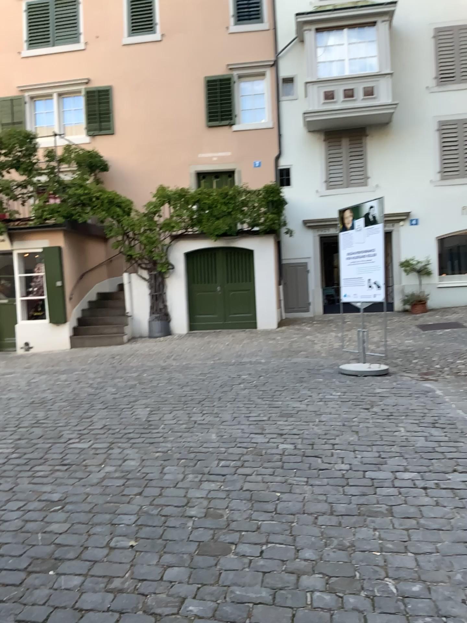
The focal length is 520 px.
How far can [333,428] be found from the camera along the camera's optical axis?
4.38m

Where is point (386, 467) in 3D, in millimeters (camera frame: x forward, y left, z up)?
(3500, -1043, -1099)

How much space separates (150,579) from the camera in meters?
2.33

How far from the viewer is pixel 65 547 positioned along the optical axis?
103 inches

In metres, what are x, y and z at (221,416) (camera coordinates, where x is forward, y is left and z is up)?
(4.92, 0.11, -1.06)

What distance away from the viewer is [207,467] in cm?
363

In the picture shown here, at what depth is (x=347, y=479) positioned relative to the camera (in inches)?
131

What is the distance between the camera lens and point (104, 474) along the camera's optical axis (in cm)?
357

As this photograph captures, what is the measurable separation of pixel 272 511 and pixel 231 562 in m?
0.55

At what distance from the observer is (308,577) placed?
7.52 ft

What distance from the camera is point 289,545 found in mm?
2561

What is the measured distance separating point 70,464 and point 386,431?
2.50 metres

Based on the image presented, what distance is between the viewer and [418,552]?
2461 millimetres

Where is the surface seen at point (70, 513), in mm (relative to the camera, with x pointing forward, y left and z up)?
(3000, 938, -1210)
